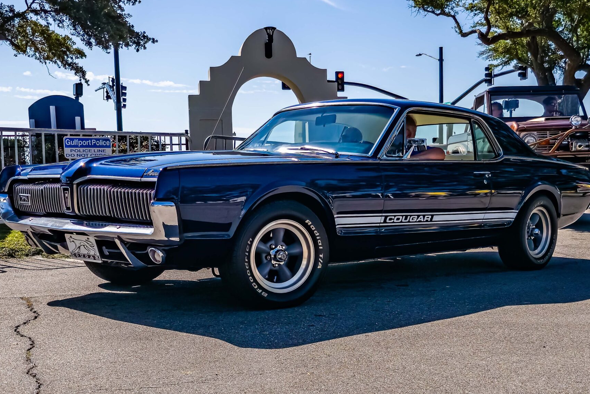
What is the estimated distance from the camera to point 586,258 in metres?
7.71

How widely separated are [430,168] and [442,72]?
34213mm

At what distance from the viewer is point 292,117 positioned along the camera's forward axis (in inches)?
254

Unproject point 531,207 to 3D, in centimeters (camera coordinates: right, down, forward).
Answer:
(223, 10, 686)

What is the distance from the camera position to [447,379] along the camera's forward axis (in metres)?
3.55

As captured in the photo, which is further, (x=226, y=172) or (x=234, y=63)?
(x=234, y=63)

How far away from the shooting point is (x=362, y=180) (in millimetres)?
5435

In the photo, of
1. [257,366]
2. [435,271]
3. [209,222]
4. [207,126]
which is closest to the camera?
[257,366]

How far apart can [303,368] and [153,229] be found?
1.36 m

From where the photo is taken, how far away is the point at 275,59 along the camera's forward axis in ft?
72.2

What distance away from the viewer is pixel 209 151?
5689mm

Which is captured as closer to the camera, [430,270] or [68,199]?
[68,199]

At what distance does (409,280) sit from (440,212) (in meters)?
0.73

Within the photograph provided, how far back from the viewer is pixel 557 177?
23.4 ft

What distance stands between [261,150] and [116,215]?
1586 millimetres

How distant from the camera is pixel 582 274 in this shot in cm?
667

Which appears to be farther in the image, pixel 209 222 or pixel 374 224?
pixel 374 224

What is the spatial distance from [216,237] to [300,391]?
5.04 feet

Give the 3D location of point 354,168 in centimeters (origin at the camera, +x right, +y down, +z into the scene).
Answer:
(44, -21, 542)

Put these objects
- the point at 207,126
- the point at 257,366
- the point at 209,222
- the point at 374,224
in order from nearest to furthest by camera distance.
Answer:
1. the point at 257,366
2. the point at 209,222
3. the point at 374,224
4. the point at 207,126

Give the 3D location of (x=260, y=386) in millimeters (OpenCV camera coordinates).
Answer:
(-160, 881, 3477)

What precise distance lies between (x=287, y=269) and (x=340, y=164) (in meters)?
0.85

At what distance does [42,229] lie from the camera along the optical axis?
530 centimetres
